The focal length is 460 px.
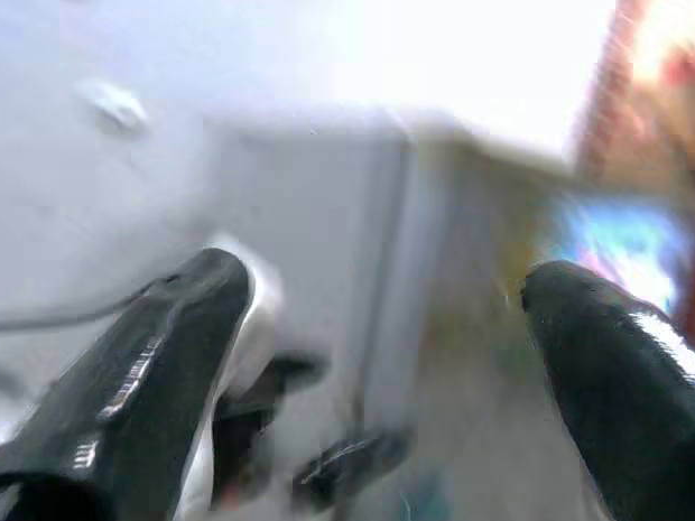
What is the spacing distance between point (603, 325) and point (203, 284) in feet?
0.223

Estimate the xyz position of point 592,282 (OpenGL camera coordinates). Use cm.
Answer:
(4.6, -0.4, -8.5)

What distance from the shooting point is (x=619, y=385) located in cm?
6.8

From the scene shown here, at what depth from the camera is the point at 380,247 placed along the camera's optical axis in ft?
1.111

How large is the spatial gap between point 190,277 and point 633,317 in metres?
0.075

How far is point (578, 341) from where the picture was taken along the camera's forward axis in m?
0.079

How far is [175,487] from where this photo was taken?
0.070 metres

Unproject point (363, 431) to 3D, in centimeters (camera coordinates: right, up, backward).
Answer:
(1.3, -14.1, -37.5)

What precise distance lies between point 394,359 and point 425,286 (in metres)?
0.066

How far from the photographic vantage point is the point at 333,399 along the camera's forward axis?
348 millimetres

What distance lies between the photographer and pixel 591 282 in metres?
0.085

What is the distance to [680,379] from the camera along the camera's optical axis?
61mm

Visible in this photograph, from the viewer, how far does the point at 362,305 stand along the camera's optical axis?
0.343 metres

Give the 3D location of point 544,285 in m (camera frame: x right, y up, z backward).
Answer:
(0.041, -0.005, -0.096)

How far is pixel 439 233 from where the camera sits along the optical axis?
0.371 meters
